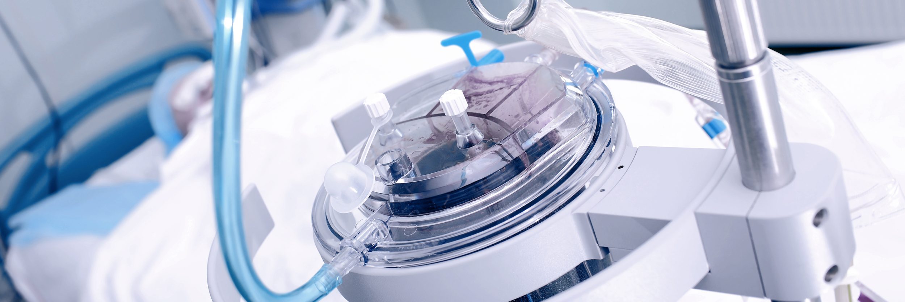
The length of the plastic nozzle @ (460, 119) is about 2.4 centimeters.
Judging from the image, the blue t-shaped handle is about 3.1 centimeters long.
The longest side of the transparent plastic dome is approximately 12.7 centimeters.
The scene depth at the clear tubing connector @ (359, 246) is 27.7 centimeters.
Of the plastic nozzle @ (460, 119) and the blue t-shaped handle, the one with the larger depth is the blue t-shaped handle.
